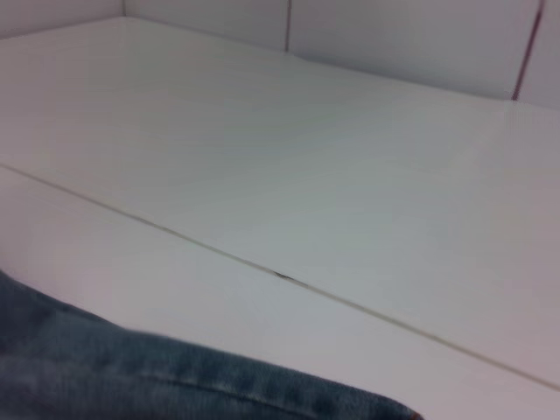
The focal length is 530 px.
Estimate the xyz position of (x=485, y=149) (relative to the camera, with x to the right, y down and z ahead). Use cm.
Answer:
(24.8, -7.7, 66.2)

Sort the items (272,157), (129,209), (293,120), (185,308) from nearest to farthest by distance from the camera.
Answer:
1. (185,308)
2. (129,209)
3. (272,157)
4. (293,120)

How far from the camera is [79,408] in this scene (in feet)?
0.92

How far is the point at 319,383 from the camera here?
30.3 centimetres

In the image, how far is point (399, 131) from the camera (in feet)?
2.27

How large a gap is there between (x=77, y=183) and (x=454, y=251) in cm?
34.9

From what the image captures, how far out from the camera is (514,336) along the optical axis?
1.192 ft

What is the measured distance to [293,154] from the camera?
1.977 feet

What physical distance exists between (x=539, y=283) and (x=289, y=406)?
241 millimetres

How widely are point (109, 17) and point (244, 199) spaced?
759 millimetres

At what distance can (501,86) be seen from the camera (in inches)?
32.46

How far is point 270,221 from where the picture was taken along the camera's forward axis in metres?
0.47

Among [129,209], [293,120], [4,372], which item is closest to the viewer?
[4,372]

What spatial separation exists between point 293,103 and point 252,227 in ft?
1.12

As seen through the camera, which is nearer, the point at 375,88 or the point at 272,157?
the point at 272,157

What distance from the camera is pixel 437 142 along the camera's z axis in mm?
670

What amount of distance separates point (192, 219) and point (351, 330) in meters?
0.18

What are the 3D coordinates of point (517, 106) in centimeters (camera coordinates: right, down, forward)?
(35.6, -16.1, 82.1)

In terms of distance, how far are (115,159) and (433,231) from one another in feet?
1.08

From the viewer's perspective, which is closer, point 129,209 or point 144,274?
point 144,274

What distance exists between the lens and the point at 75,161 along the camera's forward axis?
1.788 ft

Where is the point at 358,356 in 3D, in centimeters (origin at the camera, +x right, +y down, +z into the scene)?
(4.6, 9.1, 33.5)

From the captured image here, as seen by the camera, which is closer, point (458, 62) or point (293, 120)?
point (293, 120)
